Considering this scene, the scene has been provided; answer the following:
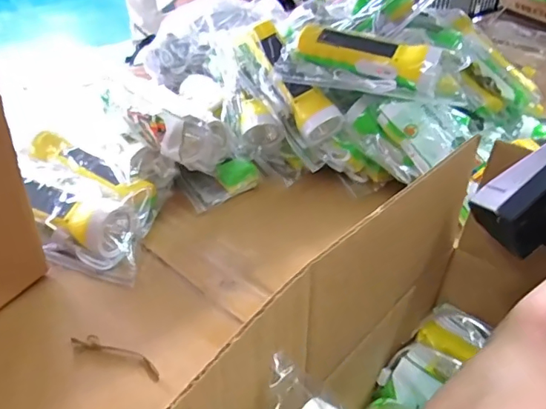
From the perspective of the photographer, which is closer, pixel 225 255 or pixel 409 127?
pixel 225 255

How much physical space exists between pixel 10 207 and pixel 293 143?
1.032 ft

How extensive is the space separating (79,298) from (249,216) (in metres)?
0.203

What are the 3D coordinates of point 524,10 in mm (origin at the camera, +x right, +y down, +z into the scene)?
(674, -519, 1376)

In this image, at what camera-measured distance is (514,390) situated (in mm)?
183

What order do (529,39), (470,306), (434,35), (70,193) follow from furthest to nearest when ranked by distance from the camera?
(529,39) > (434,35) > (70,193) > (470,306)

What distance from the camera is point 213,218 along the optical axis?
562 millimetres

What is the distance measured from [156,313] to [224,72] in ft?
1.133

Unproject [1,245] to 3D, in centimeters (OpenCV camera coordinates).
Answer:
(-22.2, 3.4, 42.2)

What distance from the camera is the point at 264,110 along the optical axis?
61.6cm

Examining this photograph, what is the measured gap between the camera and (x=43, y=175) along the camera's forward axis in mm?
528

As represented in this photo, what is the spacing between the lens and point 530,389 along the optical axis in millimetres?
181

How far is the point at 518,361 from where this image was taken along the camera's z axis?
0.196 meters

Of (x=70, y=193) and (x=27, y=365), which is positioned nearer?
(x=27, y=365)

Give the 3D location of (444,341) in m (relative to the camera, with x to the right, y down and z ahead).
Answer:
(0.118, 0.094, 0.352)

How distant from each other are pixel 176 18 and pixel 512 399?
83.5cm

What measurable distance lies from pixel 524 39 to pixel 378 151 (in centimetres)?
92.4

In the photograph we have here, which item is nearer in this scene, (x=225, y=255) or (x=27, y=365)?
(x=27, y=365)

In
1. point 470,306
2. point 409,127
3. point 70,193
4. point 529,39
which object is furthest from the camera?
point 529,39

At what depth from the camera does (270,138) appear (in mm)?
631

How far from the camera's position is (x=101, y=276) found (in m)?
0.470

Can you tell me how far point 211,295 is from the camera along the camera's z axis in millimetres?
457
